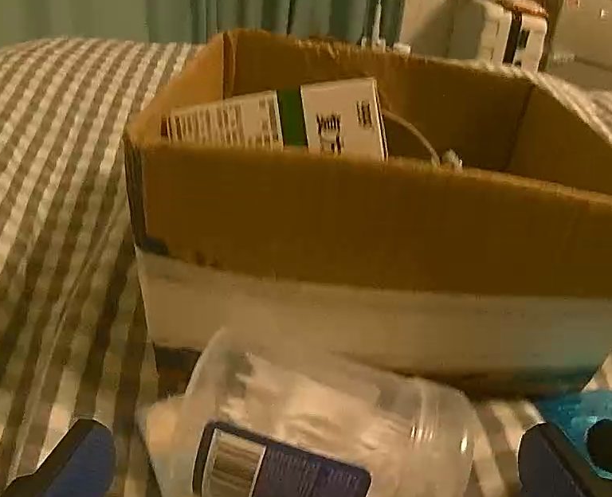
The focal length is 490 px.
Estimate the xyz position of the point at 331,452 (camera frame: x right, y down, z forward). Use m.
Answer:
(0.007, 0.058, 0.131)

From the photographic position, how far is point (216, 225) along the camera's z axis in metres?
0.151

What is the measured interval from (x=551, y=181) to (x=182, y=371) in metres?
0.236

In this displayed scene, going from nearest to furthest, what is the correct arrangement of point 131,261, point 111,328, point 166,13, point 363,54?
point 111,328, point 131,261, point 363,54, point 166,13

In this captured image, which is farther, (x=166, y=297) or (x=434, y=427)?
(x=166, y=297)

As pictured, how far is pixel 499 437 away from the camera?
0.187m

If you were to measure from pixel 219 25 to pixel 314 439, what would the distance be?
2228 millimetres

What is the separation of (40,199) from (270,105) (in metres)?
0.219

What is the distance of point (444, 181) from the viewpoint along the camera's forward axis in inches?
5.63

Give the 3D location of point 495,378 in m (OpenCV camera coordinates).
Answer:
(0.083, 0.056, 0.199)

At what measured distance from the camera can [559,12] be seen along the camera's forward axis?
1.545 metres

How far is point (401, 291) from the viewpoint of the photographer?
16.5cm

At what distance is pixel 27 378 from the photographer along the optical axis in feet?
0.686

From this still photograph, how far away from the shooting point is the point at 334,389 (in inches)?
6.32

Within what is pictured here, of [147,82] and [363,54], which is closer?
[363,54]

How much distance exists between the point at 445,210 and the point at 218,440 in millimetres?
97

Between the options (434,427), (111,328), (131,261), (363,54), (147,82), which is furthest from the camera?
(147,82)

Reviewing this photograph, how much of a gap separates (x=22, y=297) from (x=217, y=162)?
0.178 metres

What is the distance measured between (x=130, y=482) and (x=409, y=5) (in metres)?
2.196

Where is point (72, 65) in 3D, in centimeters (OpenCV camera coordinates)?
(-23.3, -18.7, 42.8)

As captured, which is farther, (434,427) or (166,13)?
(166,13)

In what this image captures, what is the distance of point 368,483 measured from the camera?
4.99 inches

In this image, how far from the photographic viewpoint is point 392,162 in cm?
14.1
